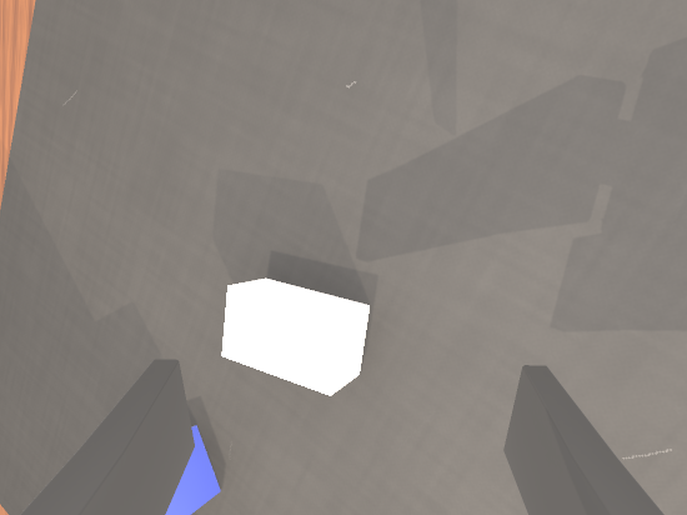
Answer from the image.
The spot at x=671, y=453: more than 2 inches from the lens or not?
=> yes
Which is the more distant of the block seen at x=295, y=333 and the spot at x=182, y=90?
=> It's the spot at x=182, y=90.
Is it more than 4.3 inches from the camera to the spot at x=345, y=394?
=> yes
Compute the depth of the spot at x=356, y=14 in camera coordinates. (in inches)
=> It's 5.7 inches away.
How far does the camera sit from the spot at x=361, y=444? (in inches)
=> About 6.2 inches from the camera.
